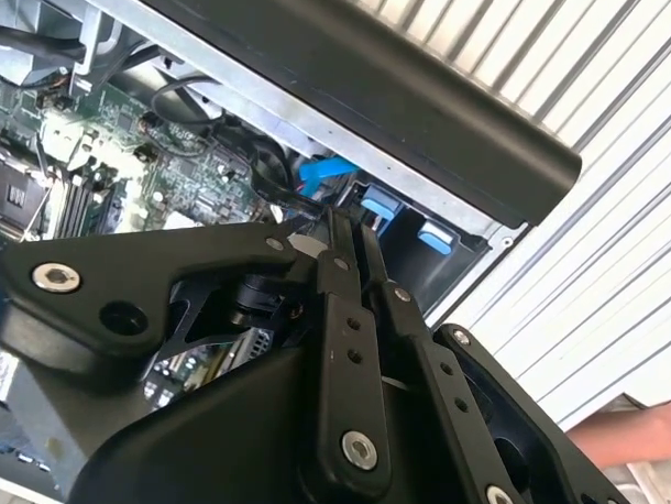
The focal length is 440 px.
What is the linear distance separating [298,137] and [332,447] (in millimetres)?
211

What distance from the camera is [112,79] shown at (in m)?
0.34

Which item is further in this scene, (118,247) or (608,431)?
(608,431)

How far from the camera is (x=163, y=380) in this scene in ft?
1.57

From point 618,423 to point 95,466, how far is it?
25.74 inches

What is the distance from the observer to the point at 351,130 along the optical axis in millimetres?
176

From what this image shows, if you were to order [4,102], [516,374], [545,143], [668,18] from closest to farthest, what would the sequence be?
1. [545,143]
2. [668,18]
3. [4,102]
4. [516,374]

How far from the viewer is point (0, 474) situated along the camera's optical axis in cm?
35.4

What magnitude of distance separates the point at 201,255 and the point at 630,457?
0.66m

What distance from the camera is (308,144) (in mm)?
253

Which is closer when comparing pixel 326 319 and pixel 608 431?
pixel 326 319

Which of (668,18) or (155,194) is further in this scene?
(155,194)

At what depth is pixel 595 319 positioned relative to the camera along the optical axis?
1.285 ft

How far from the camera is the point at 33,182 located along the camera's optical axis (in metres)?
0.38

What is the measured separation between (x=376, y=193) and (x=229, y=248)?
113 millimetres

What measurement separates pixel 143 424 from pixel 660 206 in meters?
0.39

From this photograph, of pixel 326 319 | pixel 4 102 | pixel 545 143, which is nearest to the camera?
pixel 326 319

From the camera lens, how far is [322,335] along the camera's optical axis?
87mm

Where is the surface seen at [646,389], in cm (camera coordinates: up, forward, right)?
(-16.6, 52.5, 37.7)

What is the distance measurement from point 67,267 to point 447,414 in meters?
0.07

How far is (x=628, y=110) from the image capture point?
30.4cm

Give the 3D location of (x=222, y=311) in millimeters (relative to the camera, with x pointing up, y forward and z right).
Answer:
(-15, 110, -29)

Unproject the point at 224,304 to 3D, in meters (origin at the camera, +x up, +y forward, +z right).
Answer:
(-0.013, 0.110, -0.028)
